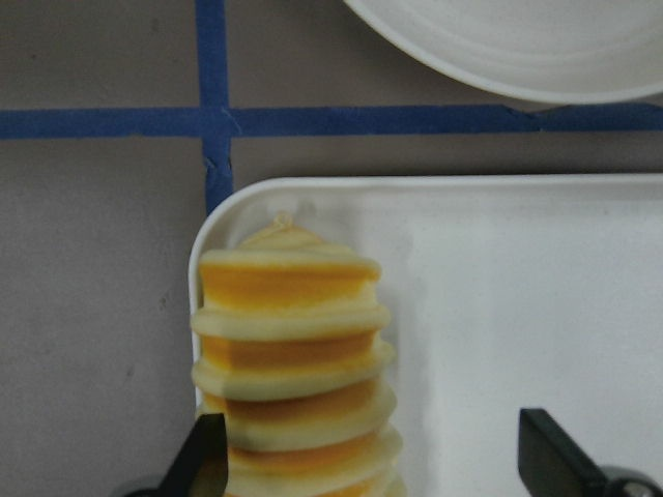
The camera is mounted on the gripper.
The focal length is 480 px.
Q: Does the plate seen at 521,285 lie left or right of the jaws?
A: Right
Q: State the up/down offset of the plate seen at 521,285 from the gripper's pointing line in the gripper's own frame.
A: 41 millimetres up
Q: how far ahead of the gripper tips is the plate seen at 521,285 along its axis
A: 25 millimetres
